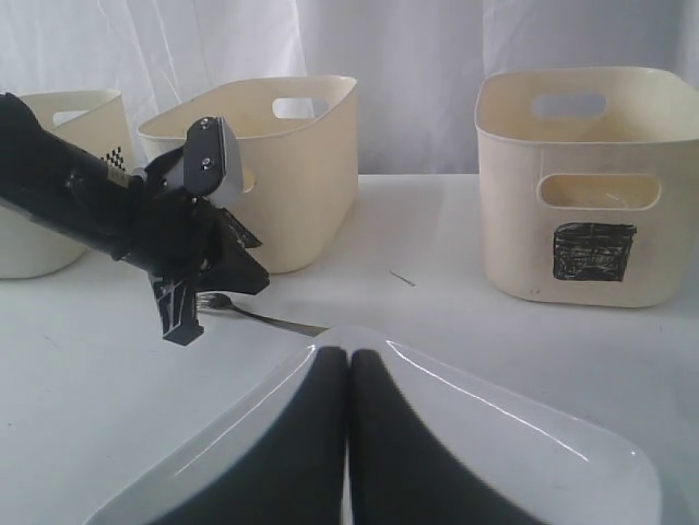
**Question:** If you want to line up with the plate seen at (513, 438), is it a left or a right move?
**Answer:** right

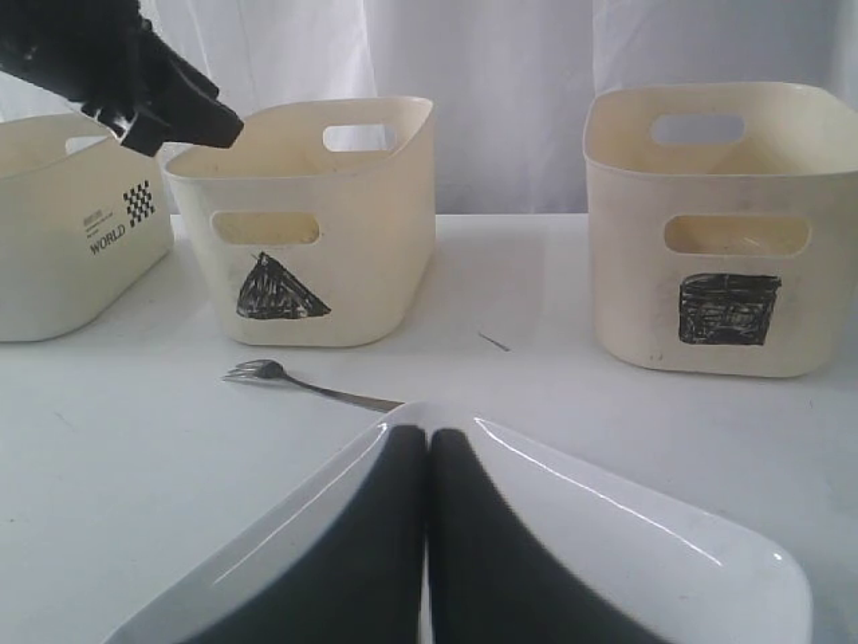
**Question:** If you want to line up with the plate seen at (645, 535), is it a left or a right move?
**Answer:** right

